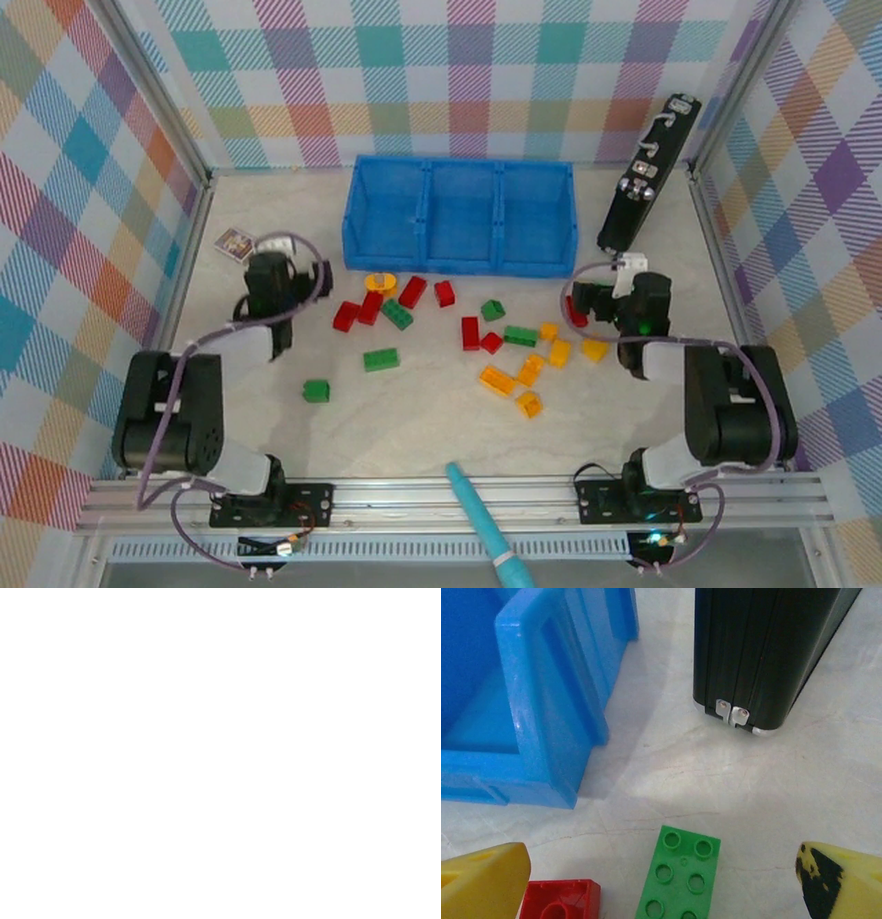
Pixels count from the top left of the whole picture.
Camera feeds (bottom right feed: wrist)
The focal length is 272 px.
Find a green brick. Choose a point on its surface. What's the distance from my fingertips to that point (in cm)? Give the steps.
Where the fingertips would meet: at (662, 856), depth ≈ 9.3 cm
Green brick: at (679, 873), depth ≈ 12.9 cm
Forward = object depth − fingertip depth = 12.9 − 9.3 = 3.6 cm
Right of the fingertips ≈ 0.8 cm
Down from the fingertips ≈ 2.2 cm
Total distance = √(forward² + right² + down²) = √(3.6² + 0.8² + 2.2²) = 4.3 cm
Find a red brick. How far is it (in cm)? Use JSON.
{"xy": [559, 899], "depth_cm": 13.6}
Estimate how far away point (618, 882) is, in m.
0.148
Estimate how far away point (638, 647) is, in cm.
27.2
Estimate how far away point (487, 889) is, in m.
0.073
